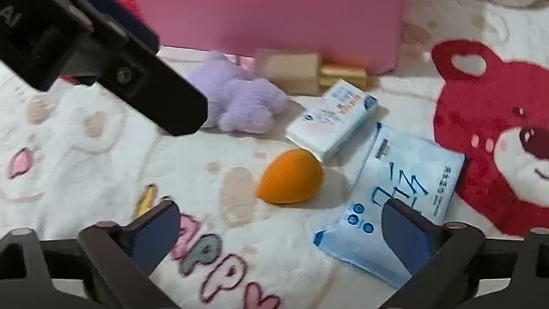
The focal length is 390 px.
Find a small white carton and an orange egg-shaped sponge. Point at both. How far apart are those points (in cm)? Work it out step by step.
Small white carton: pixel (332, 120), depth ≈ 32.5 cm
Orange egg-shaped sponge: pixel (291, 177), depth ≈ 28.1 cm
Difference in the image plane ≈ 5.5 cm
Depth difference = 32.5 − 28.1 = 4.4 cm
Distance = √(difference in the image plane² + depth difference²) = √(5.5² + 4.4²) = 7.0 cm
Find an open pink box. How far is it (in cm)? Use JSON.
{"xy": [265, 8], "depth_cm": 34.5}
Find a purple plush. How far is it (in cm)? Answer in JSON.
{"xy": [242, 97], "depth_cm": 33.5}
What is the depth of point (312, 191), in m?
0.283
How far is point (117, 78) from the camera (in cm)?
11.2
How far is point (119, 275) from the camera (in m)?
0.068
